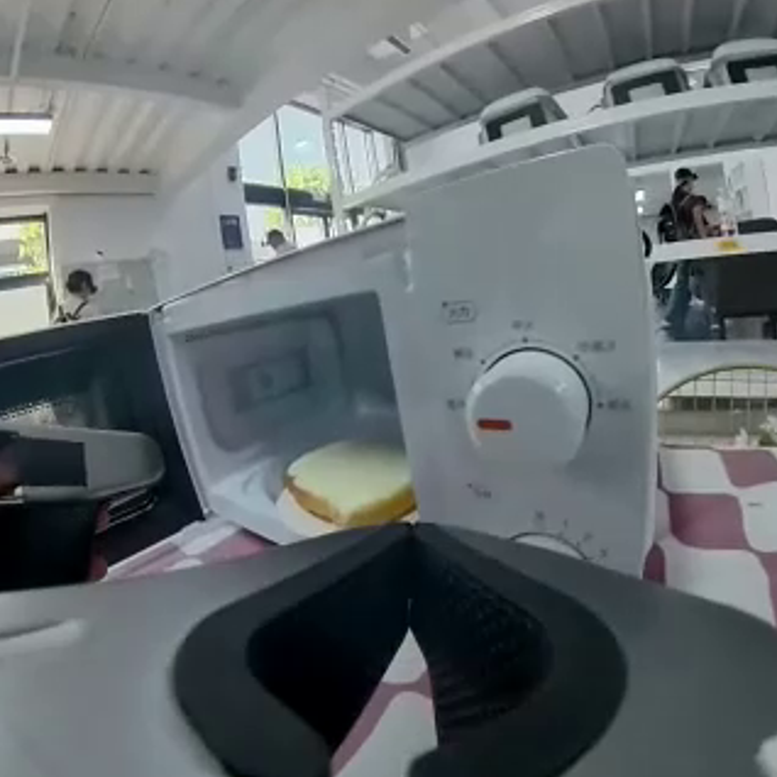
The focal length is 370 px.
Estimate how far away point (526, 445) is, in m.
0.107
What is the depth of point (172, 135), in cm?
272.4
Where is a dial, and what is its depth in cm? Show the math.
Pixel: (524, 406)
Opposite edges: (468, 396), (588, 416)
Size in the image = sqrt((588 - 468)^2 + (416 - 396)^2) = 122 px
Physical size ≈ 3.7 cm
Depth = focal length * physical size / size in the image = 370 * 3.7 / 122 = 11.2 cm
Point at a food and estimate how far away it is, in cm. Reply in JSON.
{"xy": [350, 480], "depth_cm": 25.4}
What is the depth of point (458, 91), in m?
1.431
